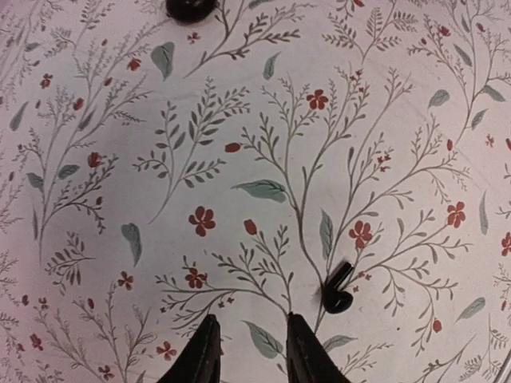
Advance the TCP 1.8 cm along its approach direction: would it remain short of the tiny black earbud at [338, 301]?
Yes

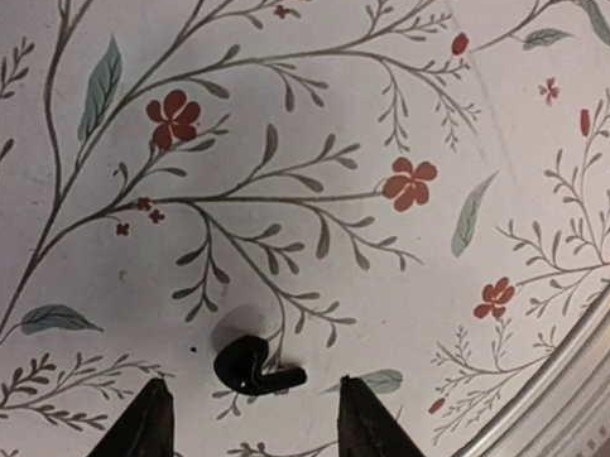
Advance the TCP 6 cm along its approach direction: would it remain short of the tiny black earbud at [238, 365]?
No

